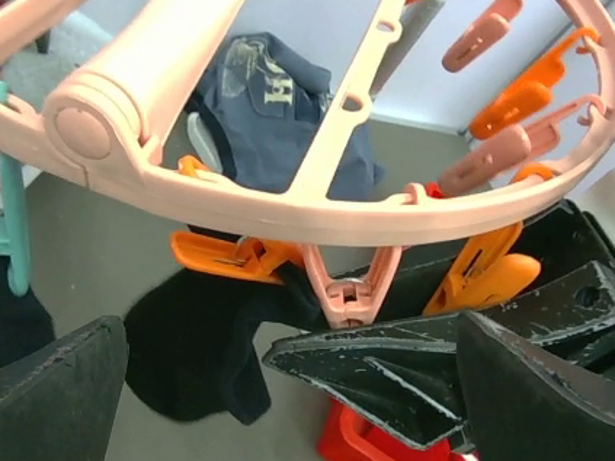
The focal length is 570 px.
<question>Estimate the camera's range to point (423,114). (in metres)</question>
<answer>1.072</answer>
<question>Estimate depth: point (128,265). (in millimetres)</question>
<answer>587</answer>
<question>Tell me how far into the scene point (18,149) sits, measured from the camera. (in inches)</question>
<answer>6.3</answer>
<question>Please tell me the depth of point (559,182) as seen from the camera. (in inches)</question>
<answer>8.1</answer>
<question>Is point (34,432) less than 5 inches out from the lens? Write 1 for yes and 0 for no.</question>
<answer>1</answer>
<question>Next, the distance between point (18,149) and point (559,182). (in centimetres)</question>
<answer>17.9</answer>
